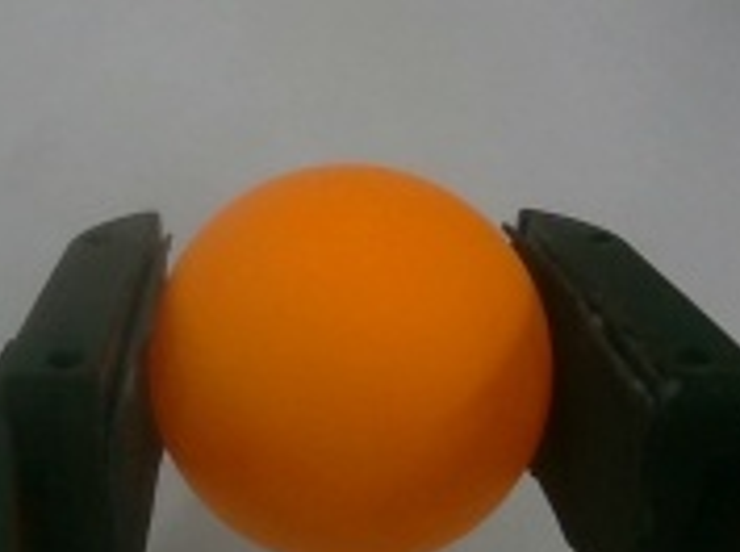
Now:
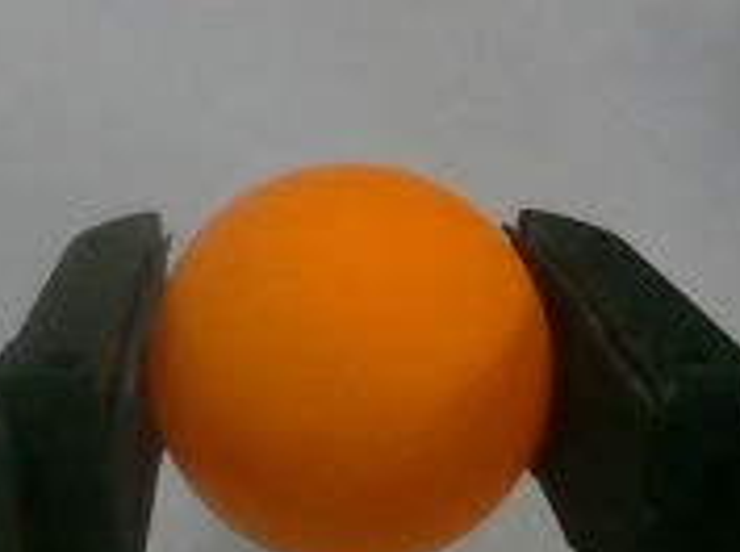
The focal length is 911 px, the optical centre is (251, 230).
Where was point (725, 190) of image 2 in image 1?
[713, 76]
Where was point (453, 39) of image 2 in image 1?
out of view
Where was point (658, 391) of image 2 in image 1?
on the gripper
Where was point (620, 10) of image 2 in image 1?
out of view
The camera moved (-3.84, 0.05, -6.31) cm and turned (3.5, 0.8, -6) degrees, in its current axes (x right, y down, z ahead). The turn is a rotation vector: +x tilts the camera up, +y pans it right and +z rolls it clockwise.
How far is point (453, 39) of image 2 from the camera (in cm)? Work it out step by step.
In image 1: out of view, so can't triangulate
Depth by eye ≈ 29.7 cm
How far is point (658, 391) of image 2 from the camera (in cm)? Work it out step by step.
In image 1: it moves with the camera, so can't triangulate
Depth by eye ≈ 6.2 cm
